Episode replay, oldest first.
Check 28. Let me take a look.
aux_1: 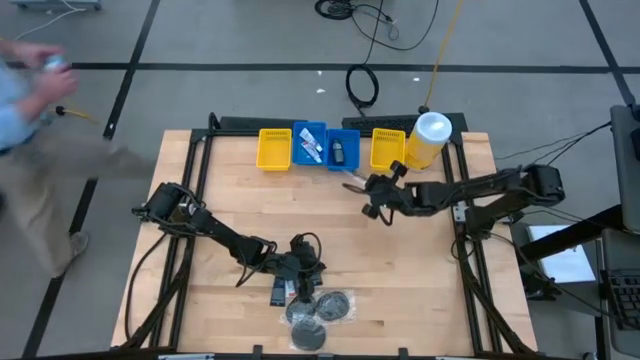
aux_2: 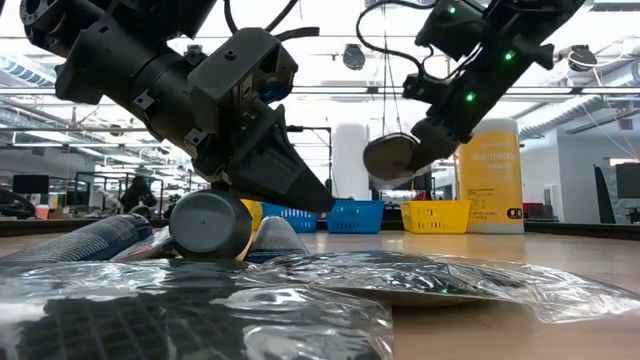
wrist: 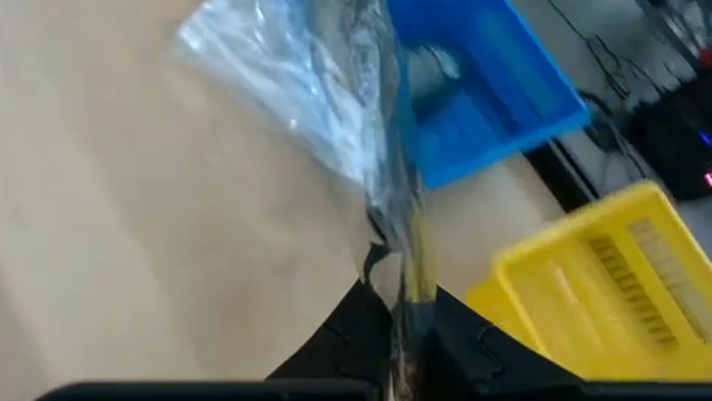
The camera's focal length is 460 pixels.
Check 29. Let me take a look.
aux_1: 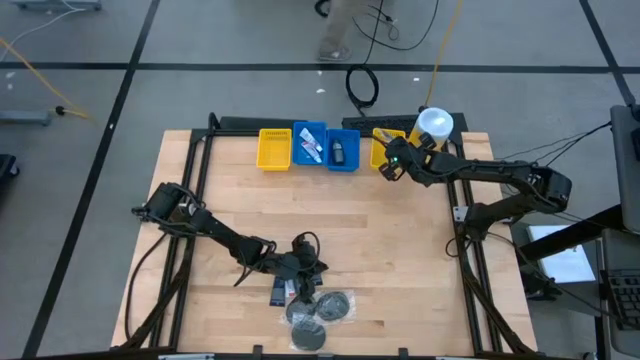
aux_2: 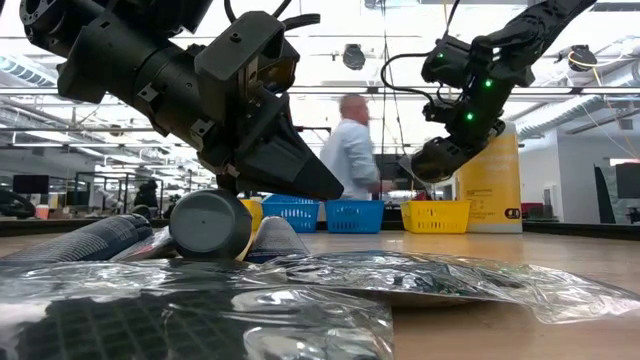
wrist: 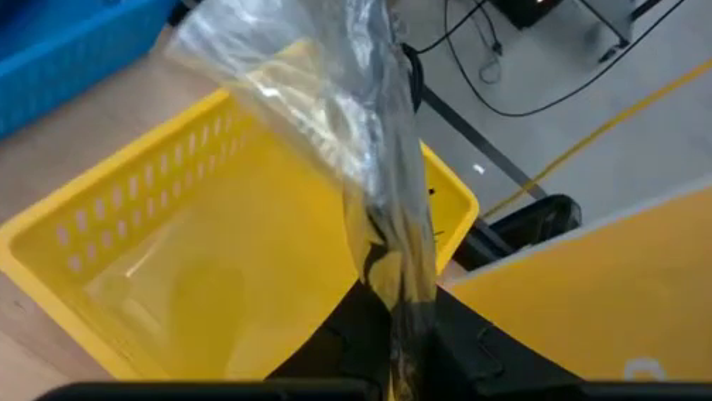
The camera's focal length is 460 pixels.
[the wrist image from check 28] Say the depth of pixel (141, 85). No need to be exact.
~0.23 m
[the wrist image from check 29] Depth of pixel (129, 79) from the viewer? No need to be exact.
~0.22 m
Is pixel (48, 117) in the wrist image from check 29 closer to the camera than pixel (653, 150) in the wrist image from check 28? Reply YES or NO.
YES
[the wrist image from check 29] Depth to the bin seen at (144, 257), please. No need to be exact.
~0.19 m
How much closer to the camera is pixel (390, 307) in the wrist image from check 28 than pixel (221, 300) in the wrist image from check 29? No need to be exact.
0.11 m
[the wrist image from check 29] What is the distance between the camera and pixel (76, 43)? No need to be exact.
~0.16 m
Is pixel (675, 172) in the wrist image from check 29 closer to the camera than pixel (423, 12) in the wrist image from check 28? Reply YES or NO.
NO
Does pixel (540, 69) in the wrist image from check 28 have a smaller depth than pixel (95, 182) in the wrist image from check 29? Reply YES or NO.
NO
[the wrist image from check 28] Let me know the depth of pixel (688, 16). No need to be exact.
~2.34 m
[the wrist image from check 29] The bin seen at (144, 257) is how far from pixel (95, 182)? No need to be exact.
~0.06 m
